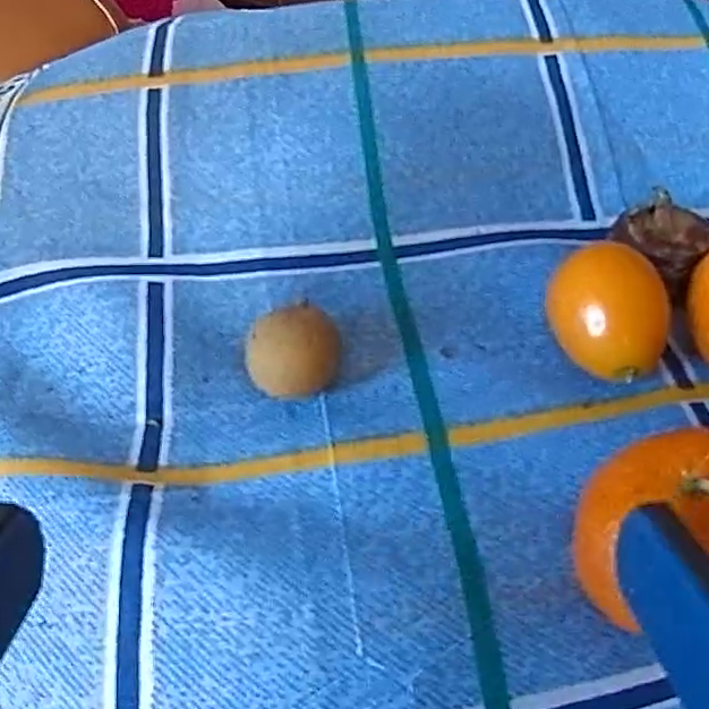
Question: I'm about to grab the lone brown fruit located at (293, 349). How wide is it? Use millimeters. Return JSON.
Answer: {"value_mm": 28}

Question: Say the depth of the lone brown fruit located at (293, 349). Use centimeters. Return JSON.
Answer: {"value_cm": 19.0}

